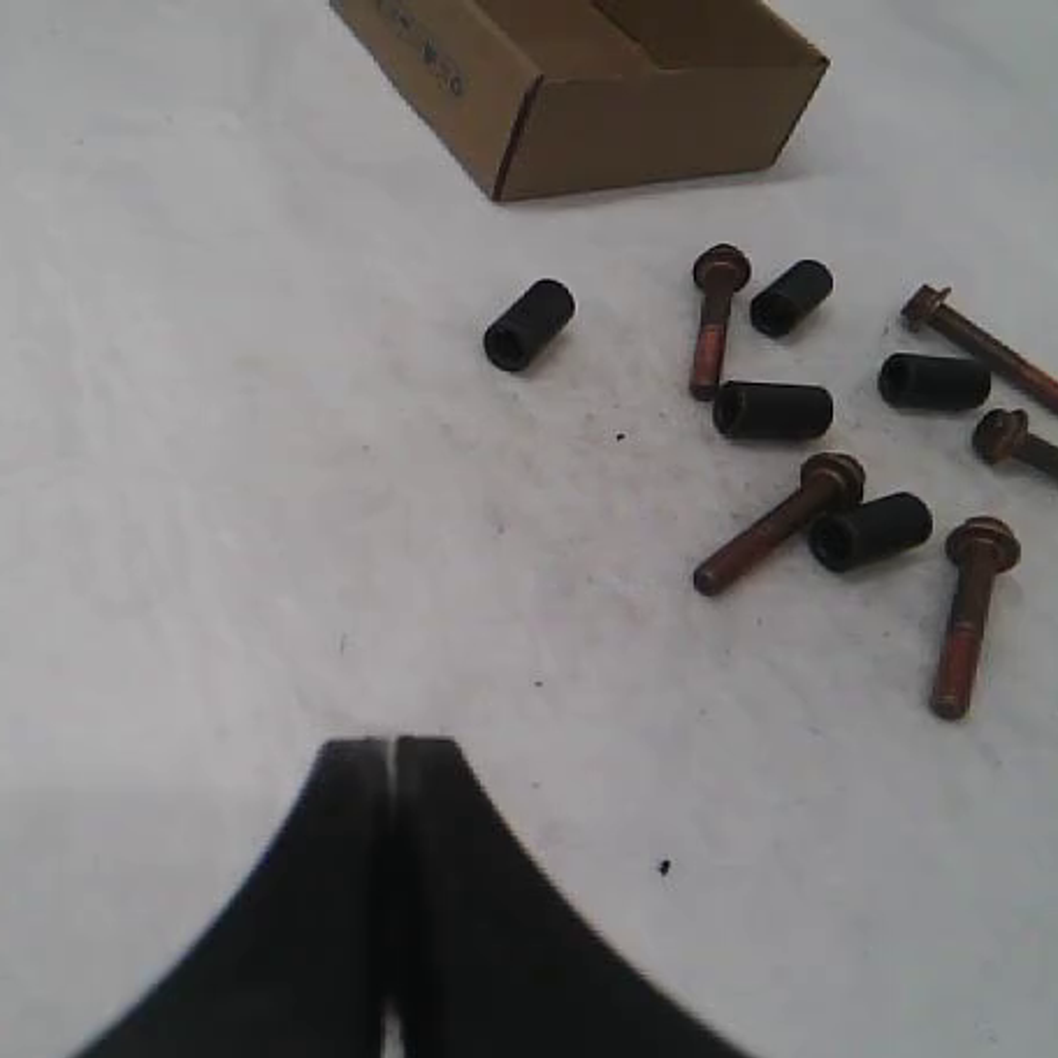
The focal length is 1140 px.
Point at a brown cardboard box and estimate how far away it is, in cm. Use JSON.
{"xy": [553, 93], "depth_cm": 39.8}
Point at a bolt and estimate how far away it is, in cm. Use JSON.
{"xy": [831, 481], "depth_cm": 34.6}
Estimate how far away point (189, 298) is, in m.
0.362
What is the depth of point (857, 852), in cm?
27.7
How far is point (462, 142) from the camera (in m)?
0.439
